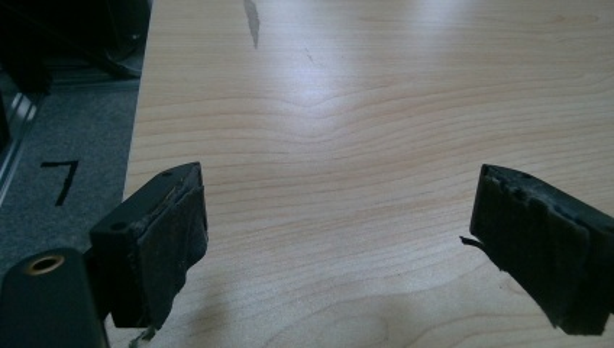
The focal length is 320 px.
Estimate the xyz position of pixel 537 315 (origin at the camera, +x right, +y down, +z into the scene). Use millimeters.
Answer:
(86, 52, 116)

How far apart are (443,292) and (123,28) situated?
1.347 m

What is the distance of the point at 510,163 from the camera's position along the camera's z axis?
6.55 inches

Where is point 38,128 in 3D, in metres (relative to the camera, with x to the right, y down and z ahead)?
(-0.907, -0.155, 1.051)

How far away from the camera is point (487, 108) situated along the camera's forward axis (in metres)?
0.196

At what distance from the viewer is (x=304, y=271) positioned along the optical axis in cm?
11.7

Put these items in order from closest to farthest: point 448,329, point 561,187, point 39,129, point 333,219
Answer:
1. point 448,329
2. point 333,219
3. point 561,187
4. point 39,129

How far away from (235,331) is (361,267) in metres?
0.050

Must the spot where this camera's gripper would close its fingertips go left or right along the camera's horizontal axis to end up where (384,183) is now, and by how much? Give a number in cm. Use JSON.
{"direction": "right", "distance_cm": 2.7}

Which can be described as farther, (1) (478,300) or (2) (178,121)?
(2) (178,121)

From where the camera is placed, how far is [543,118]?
19.5 centimetres

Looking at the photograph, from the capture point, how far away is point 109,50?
1.170 meters

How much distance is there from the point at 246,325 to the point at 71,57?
1.503 metres

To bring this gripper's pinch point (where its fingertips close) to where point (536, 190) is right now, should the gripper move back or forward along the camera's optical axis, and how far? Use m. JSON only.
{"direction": "back", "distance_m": 0.038}

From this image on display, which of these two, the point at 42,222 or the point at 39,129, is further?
the point at 39,129

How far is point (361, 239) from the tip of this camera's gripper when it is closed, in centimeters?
2.7

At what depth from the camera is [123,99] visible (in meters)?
1.178

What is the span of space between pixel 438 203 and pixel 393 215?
0.024m

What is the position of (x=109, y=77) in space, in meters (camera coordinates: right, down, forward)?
(-0.793, -0.387, 1.250)

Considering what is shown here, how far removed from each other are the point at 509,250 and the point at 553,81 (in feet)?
0.688

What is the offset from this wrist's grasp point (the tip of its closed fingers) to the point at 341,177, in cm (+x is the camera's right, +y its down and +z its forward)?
(0.6, -0.6, 3.4)

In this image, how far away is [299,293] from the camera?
0.112 m

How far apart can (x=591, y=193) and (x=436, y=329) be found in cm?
11.9

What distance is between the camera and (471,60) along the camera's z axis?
0.233m

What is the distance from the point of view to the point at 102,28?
1.090m

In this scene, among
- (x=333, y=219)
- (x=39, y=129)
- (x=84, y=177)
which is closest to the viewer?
(x=333, y=219)

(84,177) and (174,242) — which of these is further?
(84,177)
